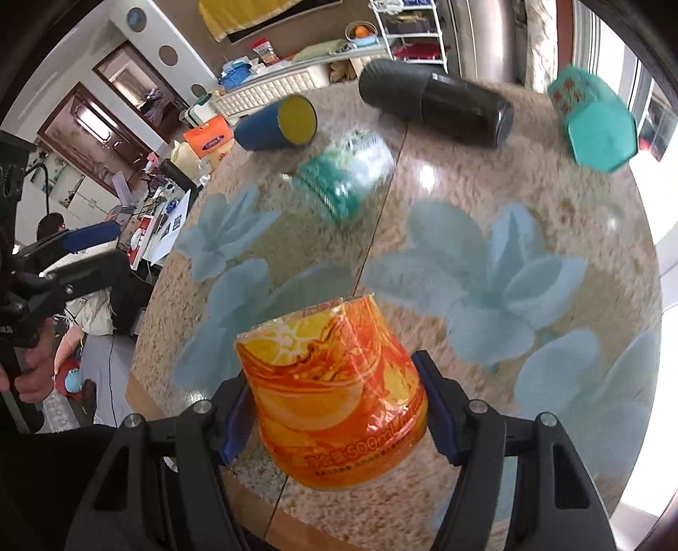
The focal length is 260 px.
Between the orange cup at (334,394) and the surface at (272,93), which is further from where the shot was taken? Answer: The surface at (272,93).
How far does the surface at (554,189) lie from the point of view of this shot? Measure in centimeters. Answer: 18.1 cm.
What's nearer the camera in this picture, the surface at (139,166) or the surface at (298,201)? Answer: The surface at (298,201).
Tell me the distance from the viewpoint to the surface at (508,338). Measure in centimeters. Answer: 16.2 cm.
I'd like to know which is nearer the camera: the surface at (334,128) or the surface at (482,277). Answer: The surface at (482,277).
